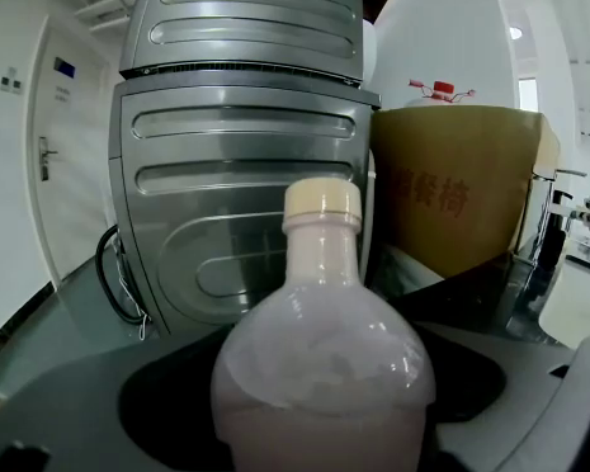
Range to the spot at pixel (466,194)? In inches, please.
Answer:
13.0
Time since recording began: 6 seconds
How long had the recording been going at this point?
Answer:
The recording had been going for 6 seconds.
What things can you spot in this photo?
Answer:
I can see a bottle with a pale cap, stacked grey metal appliances, a cardboard box, a white door and a faucet.
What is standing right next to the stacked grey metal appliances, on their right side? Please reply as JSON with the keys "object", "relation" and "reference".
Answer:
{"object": "cardboard box", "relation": "next to", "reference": "stacked grey metal appliances"}
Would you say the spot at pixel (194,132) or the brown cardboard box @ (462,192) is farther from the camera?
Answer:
brown cardboard box @ (462,192)
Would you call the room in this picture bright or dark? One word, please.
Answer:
Bright
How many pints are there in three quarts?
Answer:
There are six pints in three quarts.
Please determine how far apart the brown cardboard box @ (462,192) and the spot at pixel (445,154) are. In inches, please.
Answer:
4.1
